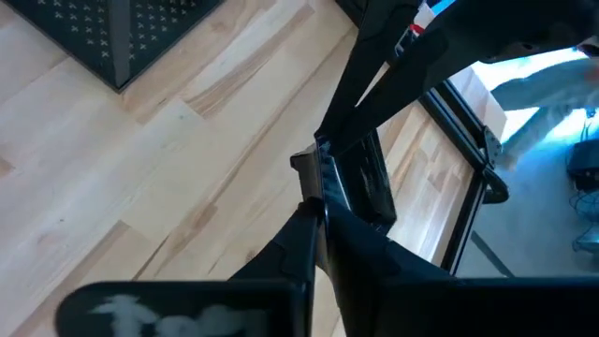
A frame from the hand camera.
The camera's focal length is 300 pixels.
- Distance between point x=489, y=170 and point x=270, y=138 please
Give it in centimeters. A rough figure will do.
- around 42cm
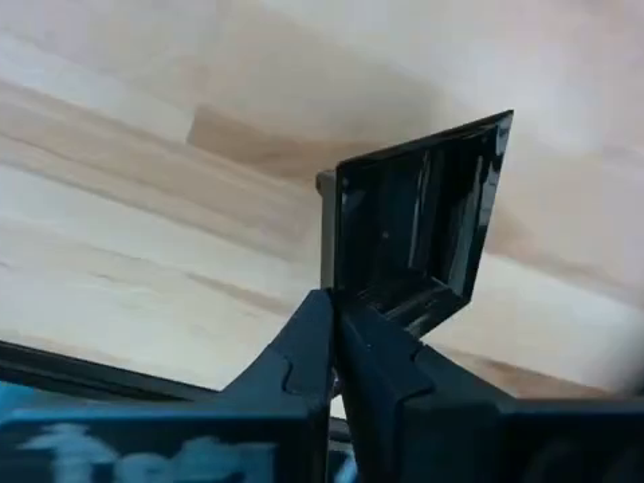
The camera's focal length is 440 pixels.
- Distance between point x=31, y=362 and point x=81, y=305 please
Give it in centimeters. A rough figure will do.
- around 4cm
